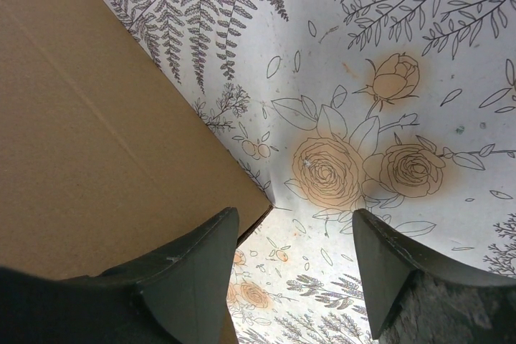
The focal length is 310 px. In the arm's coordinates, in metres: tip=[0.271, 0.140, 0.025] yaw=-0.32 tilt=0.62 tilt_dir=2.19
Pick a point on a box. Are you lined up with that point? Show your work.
Box: at (115, 171)
Spot straight below the gripper: (316, 191)
Error right in the image ≈ -0.064 m
Error up in the image ≈ 0.027 m
Image right, in the arm's axes = (cos(yaw), sin(yaw)) = (cos(-0.32), sin(-0.32)) = (0.949, -0.315)
Image up, in the arm's axes = (-sin(yaw), cos(yaw)) = (0.315, 0.949)
Move = error right · image right + error up · image up = -0.064 · (0.949, -0.315) + 0.027 · (0.315, 0.949) = (-0.052, 0.046) m
Goal = tip + move = (0.271, 0.140) + (-0.052, 0.046) = (0.219, 0.186) m
Length of the move = √((-0.052)² + 0.046²) = 0.069 m
Lined up (within 0.02 m)? 0.069 ≥ 0.02, so no
